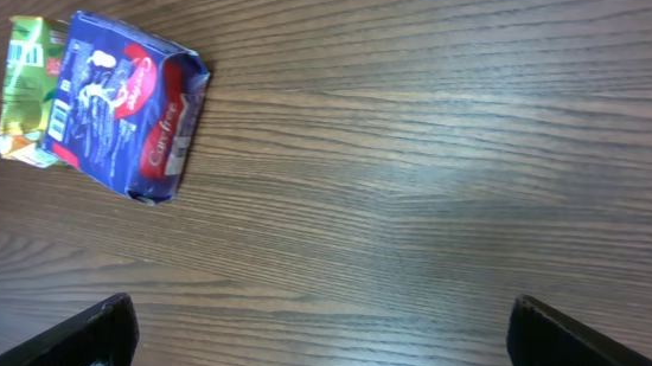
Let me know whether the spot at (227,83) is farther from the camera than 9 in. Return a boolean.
True
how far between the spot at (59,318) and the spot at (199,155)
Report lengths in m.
About 0.254 m, straight-line.
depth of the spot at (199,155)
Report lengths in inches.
13.4 in or so.
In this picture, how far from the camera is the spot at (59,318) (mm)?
411 mm.
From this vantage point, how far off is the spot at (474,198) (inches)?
The spot at (474,198) sits about 10.5 in away.
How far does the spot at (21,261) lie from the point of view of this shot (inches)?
It's about 16.8 in away.
